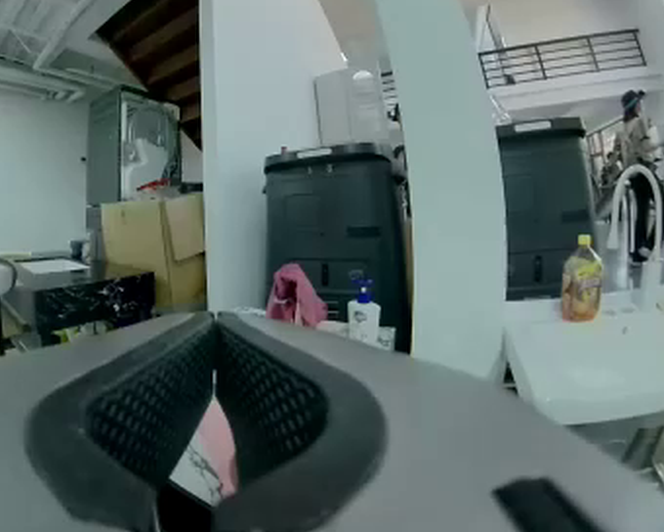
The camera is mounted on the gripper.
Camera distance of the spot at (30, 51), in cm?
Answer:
About 123.6cm
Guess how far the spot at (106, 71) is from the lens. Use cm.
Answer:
About 201.3cm
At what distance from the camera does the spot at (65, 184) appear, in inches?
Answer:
About 92.9in
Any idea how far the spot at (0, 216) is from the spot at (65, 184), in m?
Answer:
About 0.850m
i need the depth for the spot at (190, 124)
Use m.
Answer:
About 2.646m
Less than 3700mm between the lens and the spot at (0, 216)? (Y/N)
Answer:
Y
